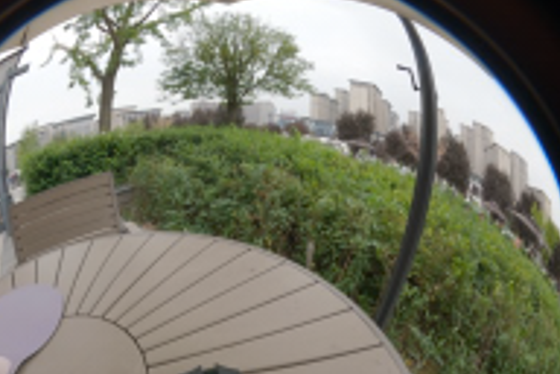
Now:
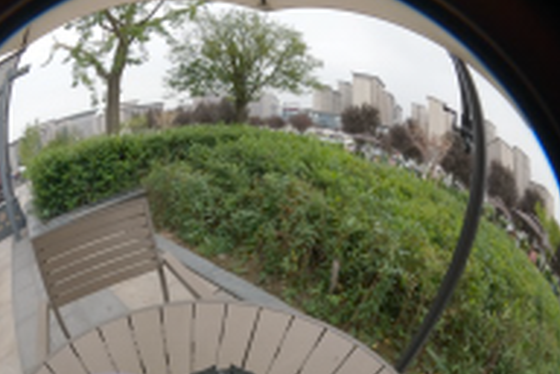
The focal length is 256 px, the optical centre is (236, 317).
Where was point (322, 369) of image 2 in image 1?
[234, 277]
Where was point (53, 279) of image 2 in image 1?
[24, 243]
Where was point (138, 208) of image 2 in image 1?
[104, 180]
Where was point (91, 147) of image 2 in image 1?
[81, 144]
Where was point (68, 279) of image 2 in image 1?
[36, 243]
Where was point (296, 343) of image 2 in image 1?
[211, 257]
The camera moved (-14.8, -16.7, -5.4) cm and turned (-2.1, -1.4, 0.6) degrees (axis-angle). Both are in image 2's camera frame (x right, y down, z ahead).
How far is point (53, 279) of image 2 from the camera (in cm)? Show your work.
Same point in image 1: (24, 243)
Lens distortion: too large to triangulate
Estimated depth ≈ 76.2 cm
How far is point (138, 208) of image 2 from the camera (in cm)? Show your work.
Same point in image 1: (104, 180)
Lens distortion: too large to triangulate
Estimated depth ≈ 88.3 cm
